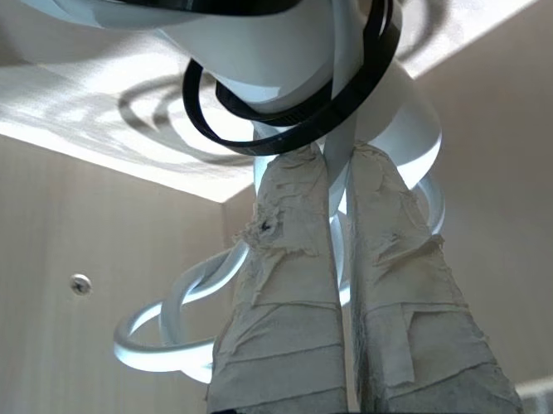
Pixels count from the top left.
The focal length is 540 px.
closest between pixel (263, 52) and pixel (162, 384): pixel (263, 52)
pixel (299, 12) camera depth: 3.8 inches
distance from camera to pixel (276, 65): 4.1 inches
pixel (230, 50) depth value: 3.9 inches
distance from camera to pixel (308, 6): 3.9 inches
pixel (347, 23) camera distance: 4.1 inches
